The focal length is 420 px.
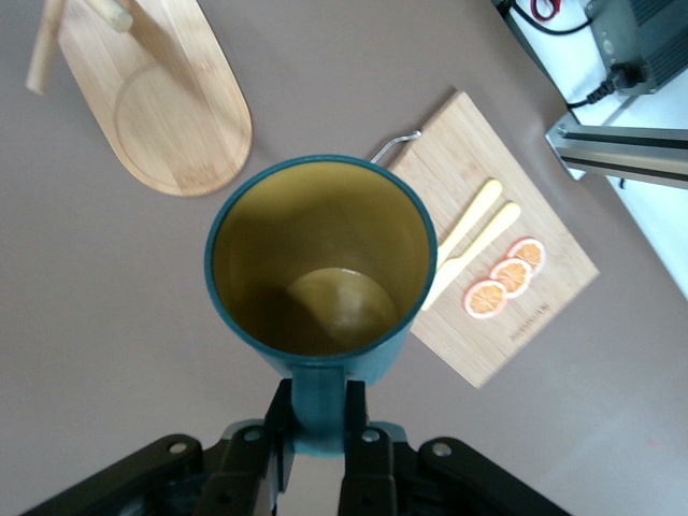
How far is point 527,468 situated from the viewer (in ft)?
2.337

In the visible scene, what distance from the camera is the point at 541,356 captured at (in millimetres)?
633

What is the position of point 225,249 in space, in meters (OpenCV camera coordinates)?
(-0.047, -0.005, 0.160)

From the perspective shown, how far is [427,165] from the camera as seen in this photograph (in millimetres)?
474

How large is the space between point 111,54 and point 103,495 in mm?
412

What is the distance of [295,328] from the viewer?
0.218m

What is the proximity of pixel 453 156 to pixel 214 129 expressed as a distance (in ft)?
0.862

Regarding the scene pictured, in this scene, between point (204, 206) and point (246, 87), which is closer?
point (246, 87)

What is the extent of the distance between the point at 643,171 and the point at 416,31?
27.0 cm

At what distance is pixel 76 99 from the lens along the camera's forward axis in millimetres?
394

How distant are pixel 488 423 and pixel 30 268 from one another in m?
0.648

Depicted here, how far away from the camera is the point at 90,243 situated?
0.439 m

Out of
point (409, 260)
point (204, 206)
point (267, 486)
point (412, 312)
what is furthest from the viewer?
point (204, 206)

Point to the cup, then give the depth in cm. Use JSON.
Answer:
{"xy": [323, 258], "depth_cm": 21.6}

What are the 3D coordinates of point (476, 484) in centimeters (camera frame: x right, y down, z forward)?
(3.0, 5.2, 9.6)

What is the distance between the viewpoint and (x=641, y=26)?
1.455 ft

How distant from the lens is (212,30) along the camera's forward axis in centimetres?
39.2

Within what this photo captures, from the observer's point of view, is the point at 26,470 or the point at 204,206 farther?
the point at 26,470
